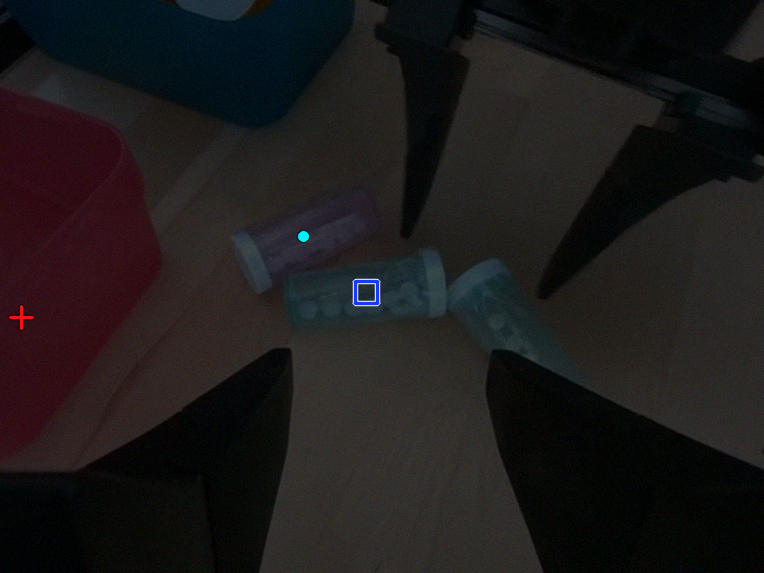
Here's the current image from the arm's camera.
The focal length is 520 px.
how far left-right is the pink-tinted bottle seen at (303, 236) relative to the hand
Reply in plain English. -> The left/right displacement of the pink-tinted bottle seen at (303, 236) relative to the tool tip is 0.027 meters to the left.
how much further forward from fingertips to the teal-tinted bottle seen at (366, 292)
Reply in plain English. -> The approach-axis offset between the TCP and the teal-tinted bottle seen at (366, 292) is 0.098 meters.
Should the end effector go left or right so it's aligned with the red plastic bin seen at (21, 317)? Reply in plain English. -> In this image, the red plastic bin seen at (21, 317) sits on the gripper's left.
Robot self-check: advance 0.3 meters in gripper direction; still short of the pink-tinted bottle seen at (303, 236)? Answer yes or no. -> no
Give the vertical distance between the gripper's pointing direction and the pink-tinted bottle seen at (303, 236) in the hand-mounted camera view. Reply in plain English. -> In the wrist view, the vertical jog that puts the tool tip in line with the pink-tinted bottle seen at (303, 236) is 0.003 meters up.
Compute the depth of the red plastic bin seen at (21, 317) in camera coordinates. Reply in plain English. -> From the lens, the red plastic bin seen at (21, 317) is about 0.162 meters away.
